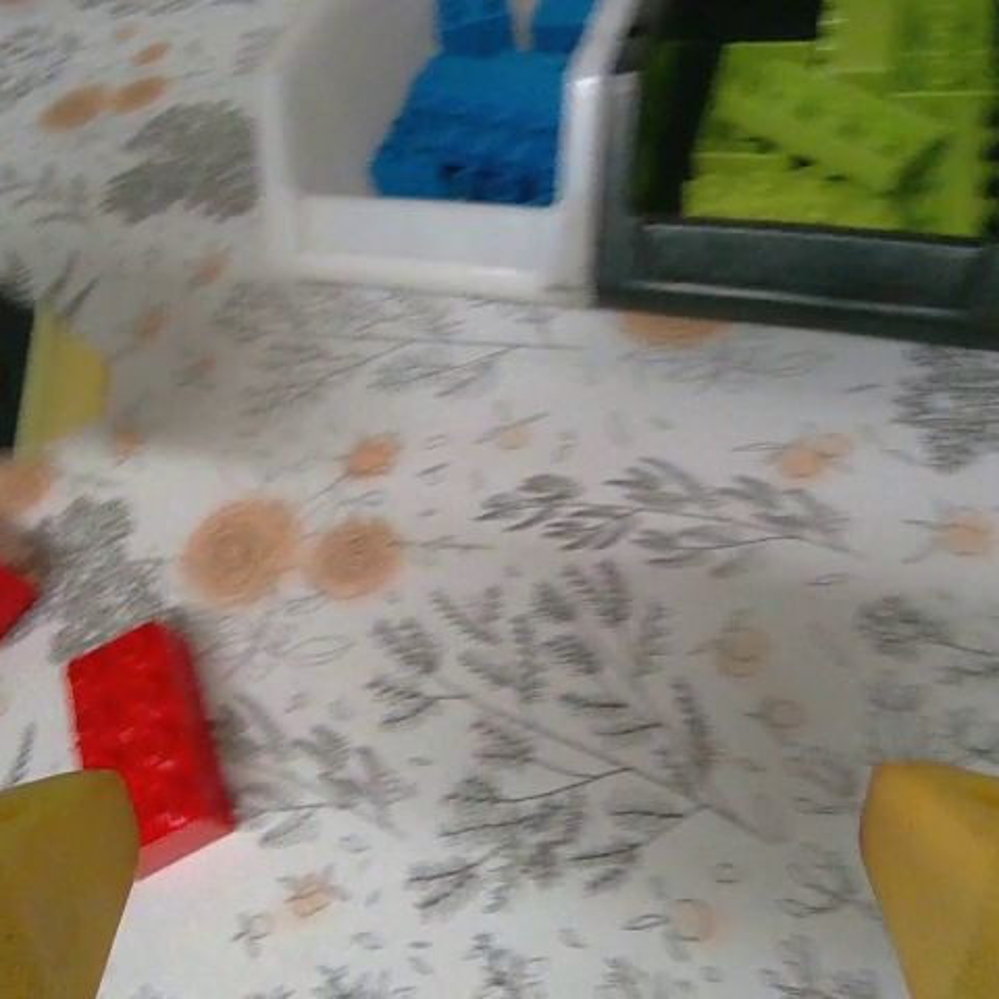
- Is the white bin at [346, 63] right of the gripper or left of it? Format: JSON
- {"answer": "left"}
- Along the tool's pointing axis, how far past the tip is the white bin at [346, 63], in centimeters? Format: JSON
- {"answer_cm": 27.3}
